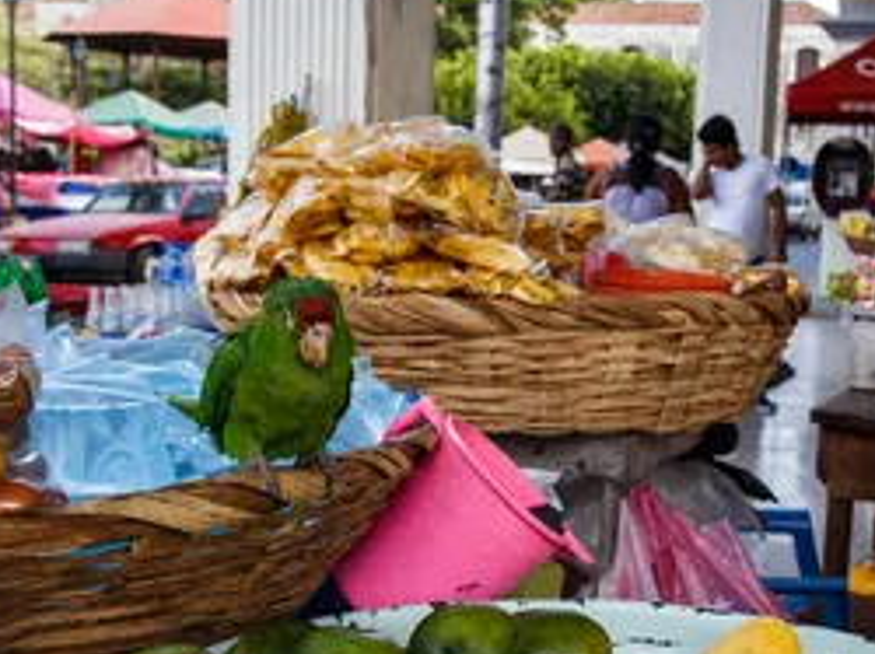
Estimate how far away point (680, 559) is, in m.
1.908
